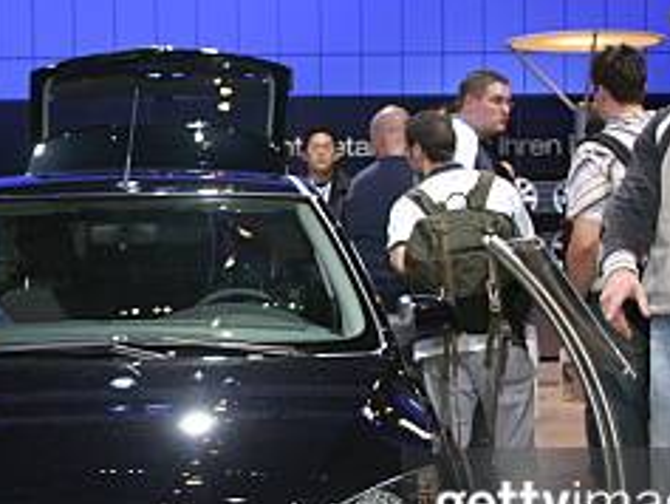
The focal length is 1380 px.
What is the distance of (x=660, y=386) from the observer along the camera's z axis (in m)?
3.30

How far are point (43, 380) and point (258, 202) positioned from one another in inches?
35.5

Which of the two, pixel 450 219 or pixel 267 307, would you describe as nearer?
pixel 267 307

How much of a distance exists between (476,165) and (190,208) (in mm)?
1638

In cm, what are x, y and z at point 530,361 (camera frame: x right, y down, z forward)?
(64, 36, 461)

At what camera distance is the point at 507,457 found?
4.09m

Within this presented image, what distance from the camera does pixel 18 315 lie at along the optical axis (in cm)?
316

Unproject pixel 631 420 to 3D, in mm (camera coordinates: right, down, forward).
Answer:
(769, 439, 3634)

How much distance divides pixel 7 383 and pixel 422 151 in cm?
222

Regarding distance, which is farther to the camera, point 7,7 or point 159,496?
point 7,7

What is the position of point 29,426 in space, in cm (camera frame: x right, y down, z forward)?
(-55, 31, 243)

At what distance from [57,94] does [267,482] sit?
3336 mm

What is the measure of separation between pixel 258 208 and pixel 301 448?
3.58ft

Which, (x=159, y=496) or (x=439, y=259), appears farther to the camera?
(x=439, y=259)

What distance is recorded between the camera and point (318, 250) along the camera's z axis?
3.28 m

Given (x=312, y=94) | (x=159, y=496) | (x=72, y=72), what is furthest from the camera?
(x=312, y=94)

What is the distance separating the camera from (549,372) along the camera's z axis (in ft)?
34.6

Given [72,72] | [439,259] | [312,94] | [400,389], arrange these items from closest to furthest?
1. [400,389]
2. [439,259]
3. [72,72]
4. [312,94]

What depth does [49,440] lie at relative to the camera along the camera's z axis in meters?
2.38

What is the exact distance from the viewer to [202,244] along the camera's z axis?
11.0 feet

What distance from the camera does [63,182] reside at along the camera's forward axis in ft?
11.2

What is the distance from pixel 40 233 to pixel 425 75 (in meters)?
7.86

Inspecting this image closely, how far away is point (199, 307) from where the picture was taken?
10.4 ft
